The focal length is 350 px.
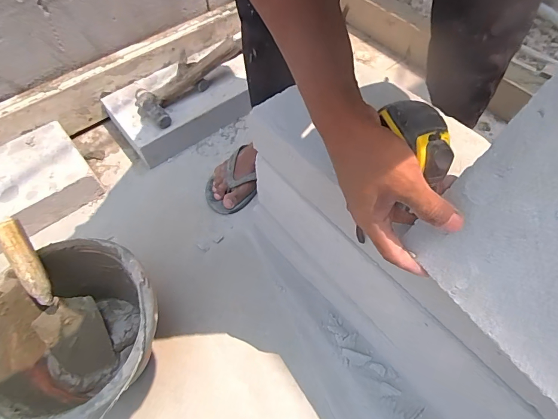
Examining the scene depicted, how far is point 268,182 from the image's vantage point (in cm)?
58.5

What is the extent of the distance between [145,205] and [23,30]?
1.314 ft

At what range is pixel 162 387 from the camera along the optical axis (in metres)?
0.578

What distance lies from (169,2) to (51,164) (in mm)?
451

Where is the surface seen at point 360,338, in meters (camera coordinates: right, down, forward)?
(0.138, 0.218, 0.596)

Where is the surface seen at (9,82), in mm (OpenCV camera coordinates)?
(-549, -258, 724)

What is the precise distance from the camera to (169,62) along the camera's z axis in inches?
34.97

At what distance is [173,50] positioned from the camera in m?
0.871

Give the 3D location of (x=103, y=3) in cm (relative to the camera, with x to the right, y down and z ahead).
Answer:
(-36.3, -42.5, 74.2)

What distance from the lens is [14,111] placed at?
2.410 ft

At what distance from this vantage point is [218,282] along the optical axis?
27.07 inches

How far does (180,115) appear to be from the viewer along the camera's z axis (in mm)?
810

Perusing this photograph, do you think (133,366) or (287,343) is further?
(287,343)

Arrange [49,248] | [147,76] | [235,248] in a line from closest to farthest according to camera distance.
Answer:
1. [49,248]
2. [235,248]
3. [147,76]

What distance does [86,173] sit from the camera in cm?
73.1

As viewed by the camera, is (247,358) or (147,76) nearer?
(247,358)

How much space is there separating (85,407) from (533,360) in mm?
470

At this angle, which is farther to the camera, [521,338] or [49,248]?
[49,248]

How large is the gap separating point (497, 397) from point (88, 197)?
790 millimetres

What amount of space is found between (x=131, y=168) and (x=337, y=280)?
547 mm

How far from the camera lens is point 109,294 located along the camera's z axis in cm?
60.3

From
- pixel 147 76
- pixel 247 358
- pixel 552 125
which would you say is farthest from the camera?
pixel 147 76

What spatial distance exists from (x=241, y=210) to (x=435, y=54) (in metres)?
0.461
